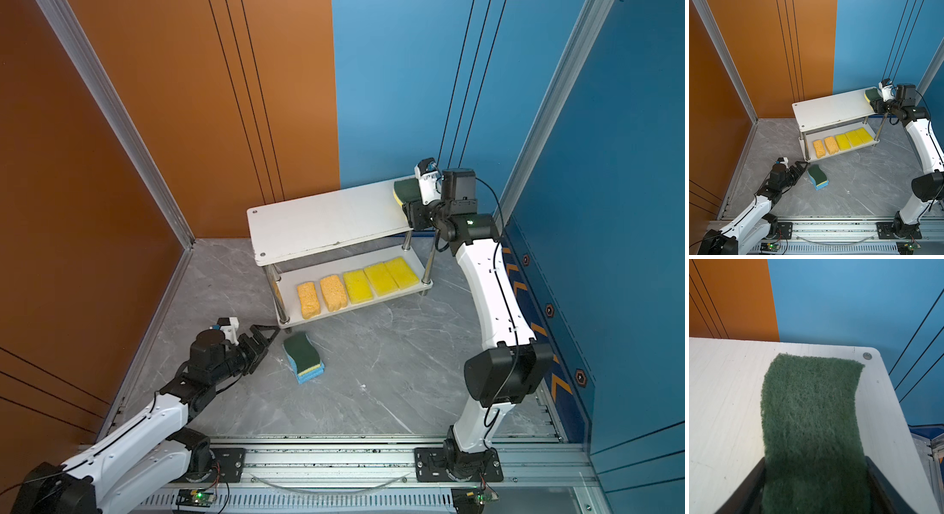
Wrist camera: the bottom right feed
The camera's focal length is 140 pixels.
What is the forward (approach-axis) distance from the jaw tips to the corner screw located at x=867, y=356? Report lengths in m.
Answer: About 0.130 m.
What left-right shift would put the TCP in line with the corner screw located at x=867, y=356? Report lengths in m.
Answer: 0.071 m right, approximately.
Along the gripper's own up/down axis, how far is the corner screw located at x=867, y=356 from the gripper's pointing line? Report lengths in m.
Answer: 0.029 m up relative to the gripper axis.
